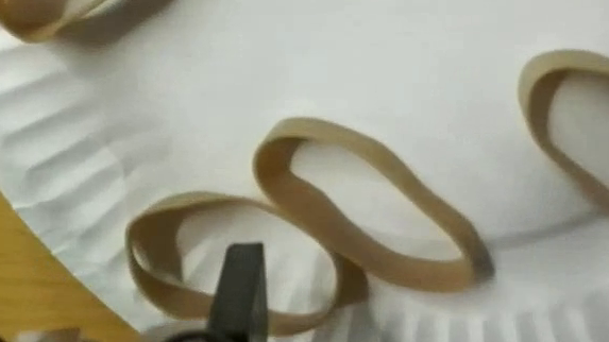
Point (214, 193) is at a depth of 7.2 in.
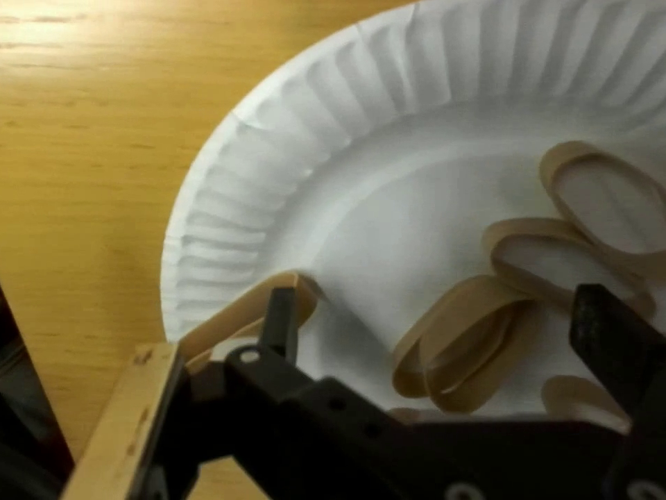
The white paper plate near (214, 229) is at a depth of 6.9 in.
